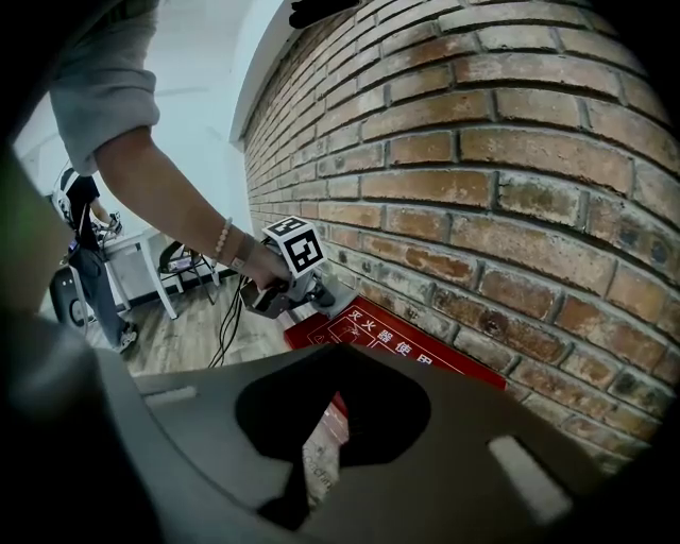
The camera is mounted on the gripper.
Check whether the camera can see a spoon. No.
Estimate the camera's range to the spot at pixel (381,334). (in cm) Approx. 27.6cm.
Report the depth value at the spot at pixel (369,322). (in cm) Approx. 30.4cm.
